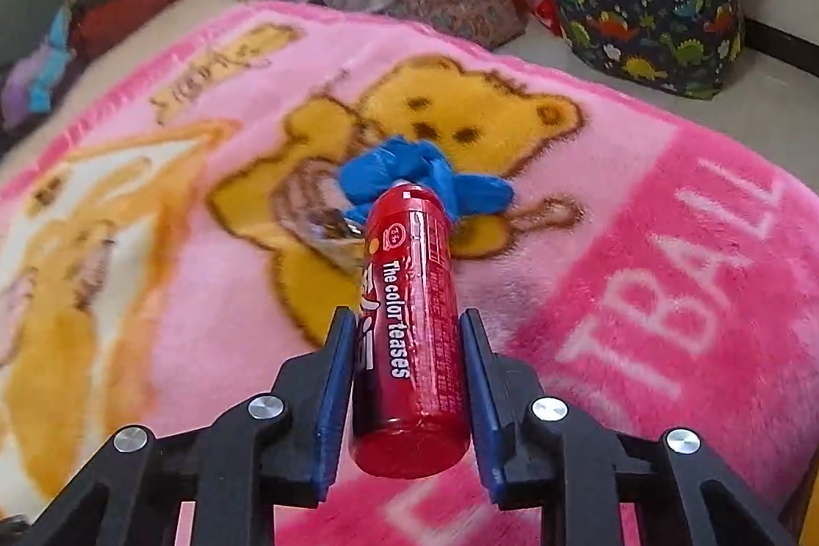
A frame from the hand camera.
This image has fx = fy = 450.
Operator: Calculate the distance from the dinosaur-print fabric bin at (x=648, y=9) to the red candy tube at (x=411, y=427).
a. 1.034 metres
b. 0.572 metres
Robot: a
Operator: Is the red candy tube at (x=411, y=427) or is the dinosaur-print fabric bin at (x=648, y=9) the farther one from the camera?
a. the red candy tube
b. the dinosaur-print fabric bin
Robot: b
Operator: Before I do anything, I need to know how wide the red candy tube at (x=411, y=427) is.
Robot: 0.025 metres
